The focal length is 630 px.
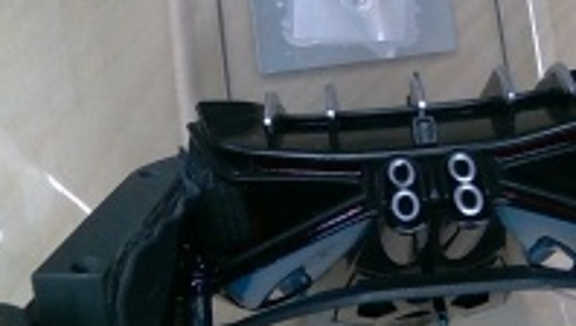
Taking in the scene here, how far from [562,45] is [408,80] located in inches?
2.28

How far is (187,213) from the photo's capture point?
9.4cm

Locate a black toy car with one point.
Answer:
(420, 216)

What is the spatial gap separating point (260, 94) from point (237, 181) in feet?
0.44

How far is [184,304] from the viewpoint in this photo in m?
0.09

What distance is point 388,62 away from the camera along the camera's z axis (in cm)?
22.2

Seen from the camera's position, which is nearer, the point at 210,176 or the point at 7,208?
the point at 210,176

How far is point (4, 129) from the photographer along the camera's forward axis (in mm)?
236

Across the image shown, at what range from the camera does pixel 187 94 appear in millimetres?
230

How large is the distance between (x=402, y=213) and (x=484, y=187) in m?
0.01

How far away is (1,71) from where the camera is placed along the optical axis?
0.24 m

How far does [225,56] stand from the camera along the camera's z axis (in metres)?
0.23

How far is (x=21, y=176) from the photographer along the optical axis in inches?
9.19

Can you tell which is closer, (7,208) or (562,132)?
(562,132)

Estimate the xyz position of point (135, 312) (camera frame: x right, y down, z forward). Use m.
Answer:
(-0.017, 0.017, 0.075)

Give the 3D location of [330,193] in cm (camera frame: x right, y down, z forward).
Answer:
(0.6, 0.4, 9.3)

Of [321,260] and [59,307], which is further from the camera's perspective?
[321,260]

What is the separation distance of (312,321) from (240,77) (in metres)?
0.09
